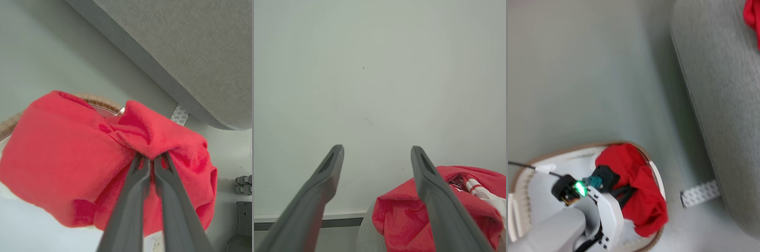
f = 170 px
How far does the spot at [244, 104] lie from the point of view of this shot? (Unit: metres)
0.253
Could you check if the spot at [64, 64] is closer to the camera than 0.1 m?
no
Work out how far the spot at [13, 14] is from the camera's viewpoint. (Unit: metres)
0.315
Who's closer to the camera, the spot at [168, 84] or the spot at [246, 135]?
spot at [168, 84]
